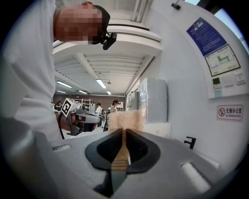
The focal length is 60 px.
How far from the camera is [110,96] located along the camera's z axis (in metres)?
5.08

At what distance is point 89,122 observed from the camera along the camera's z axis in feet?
0.61

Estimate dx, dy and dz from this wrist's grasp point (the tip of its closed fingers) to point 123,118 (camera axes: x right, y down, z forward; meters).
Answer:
(0.003, -0.013, 0.011)

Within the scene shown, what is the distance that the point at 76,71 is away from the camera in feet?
7.18

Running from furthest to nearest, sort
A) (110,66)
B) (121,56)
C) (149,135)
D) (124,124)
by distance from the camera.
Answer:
(110,66) > (121,56) > (124,124) > (149,135)

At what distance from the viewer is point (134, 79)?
2729mm

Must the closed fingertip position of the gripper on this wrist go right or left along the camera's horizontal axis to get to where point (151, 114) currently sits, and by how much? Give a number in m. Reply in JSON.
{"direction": "right", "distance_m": 0.381}

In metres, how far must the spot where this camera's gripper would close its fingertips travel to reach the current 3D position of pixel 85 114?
0.18

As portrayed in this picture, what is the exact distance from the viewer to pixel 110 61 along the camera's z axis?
175.9 centimetres

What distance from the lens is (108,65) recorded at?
6.470ft

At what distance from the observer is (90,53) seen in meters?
1.31

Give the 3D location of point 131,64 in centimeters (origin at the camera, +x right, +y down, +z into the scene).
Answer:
(23.8, -122.8, 188.7)

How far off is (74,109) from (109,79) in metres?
3.06

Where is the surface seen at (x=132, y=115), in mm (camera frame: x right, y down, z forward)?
(15, 34, 119)

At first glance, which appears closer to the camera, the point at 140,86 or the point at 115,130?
the point at 115,130

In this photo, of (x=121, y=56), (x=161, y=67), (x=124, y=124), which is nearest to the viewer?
(x=124, y=124)

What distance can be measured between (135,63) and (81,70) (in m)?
2.35

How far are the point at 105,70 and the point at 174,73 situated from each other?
7.941 feet

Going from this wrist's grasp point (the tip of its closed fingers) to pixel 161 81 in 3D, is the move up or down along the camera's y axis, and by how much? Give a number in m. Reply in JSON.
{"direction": "up", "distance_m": 0.344}

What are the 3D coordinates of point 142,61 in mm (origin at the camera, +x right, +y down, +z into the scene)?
(576, -1202, 1651)

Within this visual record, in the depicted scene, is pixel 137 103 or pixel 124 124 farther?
pixel 137 103

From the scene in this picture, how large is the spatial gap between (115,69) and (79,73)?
6.397 feet

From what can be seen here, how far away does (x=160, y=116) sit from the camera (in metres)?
0.78

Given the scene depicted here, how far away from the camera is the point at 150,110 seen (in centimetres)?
77.9

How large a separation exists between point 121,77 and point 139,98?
2191 mm

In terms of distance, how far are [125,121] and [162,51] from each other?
1477 mm

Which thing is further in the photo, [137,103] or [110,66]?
[110,66]
